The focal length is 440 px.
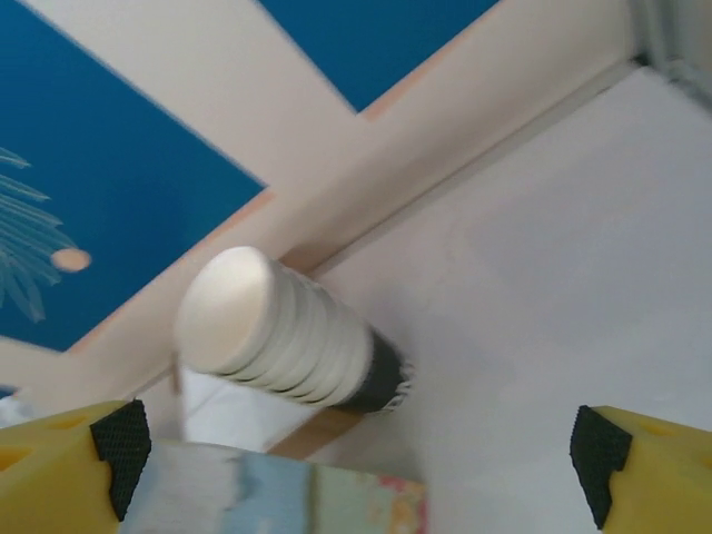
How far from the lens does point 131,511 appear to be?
0.18 meters

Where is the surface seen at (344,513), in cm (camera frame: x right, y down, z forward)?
(-0.6, 15.7, 27.7)

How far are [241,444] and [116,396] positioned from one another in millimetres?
412

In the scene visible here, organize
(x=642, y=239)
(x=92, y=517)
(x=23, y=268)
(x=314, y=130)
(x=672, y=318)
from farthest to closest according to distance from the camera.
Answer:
1. (x=23, y=268)
2. (x=314, y=130)
3. (x=642, y=239)
4. (x=672, y=318)
5. (x=92, y=517)

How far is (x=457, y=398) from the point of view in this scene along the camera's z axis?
0.38m

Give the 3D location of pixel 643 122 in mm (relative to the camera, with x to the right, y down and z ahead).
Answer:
(260, -129, 387)

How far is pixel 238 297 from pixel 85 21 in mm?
248

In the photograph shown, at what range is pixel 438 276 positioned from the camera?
0.45 metres

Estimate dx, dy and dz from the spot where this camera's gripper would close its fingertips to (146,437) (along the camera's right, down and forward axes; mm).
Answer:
(-47, 4, 1)

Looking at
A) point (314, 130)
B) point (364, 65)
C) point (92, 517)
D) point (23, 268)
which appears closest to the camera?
point (92, 517)

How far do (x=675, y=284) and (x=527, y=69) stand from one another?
24.8 cm

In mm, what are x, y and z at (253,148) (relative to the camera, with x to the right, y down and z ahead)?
(-101, -119, 437)

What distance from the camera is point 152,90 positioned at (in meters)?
0.38

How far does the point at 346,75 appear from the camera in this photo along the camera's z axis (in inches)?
15.77

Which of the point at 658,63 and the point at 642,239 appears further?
the point at 658,63

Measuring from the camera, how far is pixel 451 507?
344 mm

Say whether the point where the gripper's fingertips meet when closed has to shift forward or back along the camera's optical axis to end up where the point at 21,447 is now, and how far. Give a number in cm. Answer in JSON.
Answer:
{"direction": "back", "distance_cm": 2.3}

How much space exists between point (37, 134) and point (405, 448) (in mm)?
430

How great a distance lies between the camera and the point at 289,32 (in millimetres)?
363

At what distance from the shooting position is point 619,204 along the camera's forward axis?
14.54 inches

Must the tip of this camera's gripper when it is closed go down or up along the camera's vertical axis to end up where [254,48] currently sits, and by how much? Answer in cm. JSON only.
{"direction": "up", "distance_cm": 21.8}

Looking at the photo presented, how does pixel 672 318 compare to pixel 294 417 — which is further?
pixel 294 417

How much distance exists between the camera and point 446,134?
0.47 metres

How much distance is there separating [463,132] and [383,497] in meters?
0.37

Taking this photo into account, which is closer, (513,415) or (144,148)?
(513,415)

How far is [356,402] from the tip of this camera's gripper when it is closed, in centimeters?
27.7

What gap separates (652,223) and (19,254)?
2.036ft
